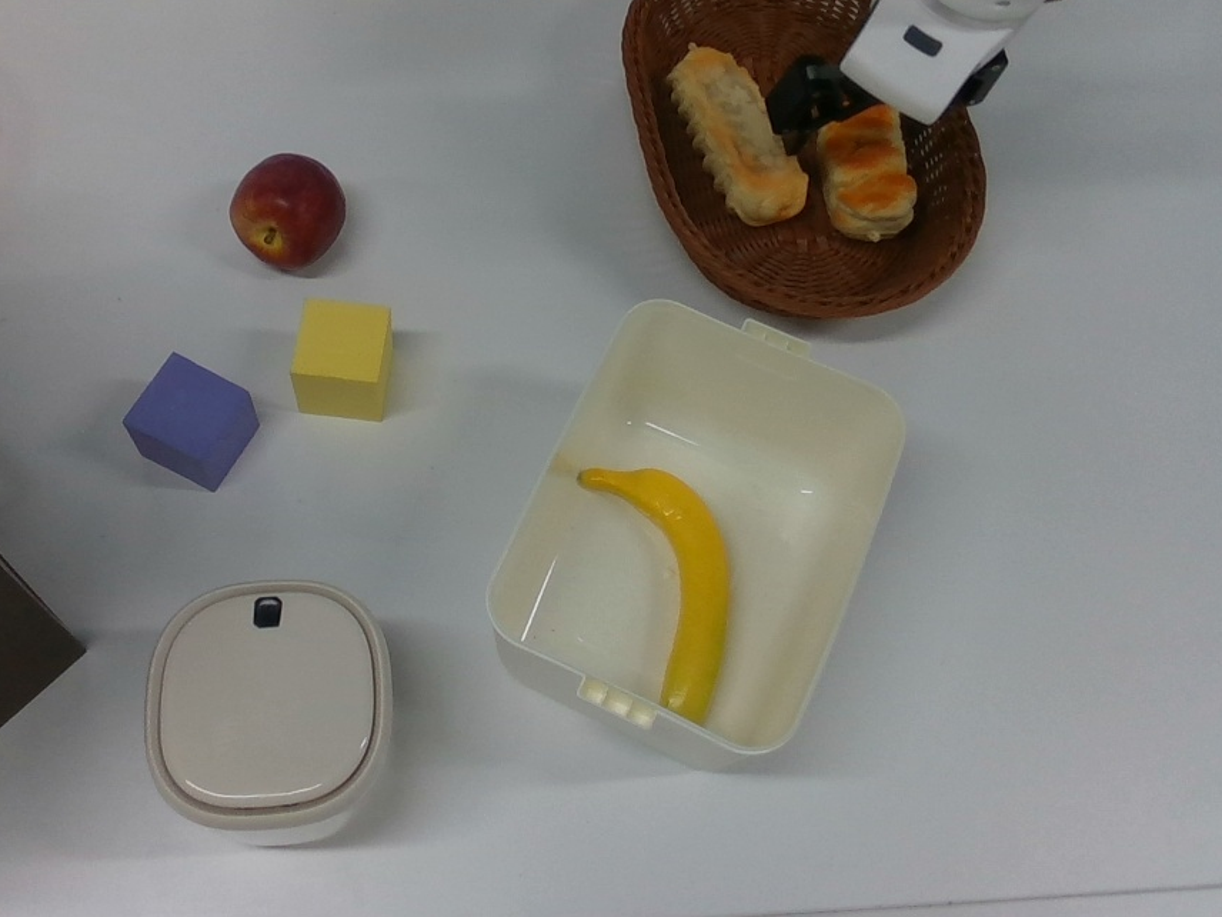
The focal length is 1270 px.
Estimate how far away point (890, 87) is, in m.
0.72
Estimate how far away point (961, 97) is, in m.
0.89
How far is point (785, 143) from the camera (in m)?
0.91
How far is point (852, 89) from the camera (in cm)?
83.1
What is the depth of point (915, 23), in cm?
71.8
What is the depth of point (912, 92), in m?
0.72
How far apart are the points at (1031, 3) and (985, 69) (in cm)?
14.1
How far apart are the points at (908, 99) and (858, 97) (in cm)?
12.6
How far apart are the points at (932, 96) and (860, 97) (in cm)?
12.8
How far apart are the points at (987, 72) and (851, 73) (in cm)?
16.4
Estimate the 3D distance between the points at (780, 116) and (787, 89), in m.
0.03
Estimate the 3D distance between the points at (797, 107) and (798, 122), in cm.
3.5
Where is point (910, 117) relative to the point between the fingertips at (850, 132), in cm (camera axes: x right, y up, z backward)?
4.3, 1.0, 0.2
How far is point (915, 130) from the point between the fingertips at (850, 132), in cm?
4.6
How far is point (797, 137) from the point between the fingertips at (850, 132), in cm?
5.3
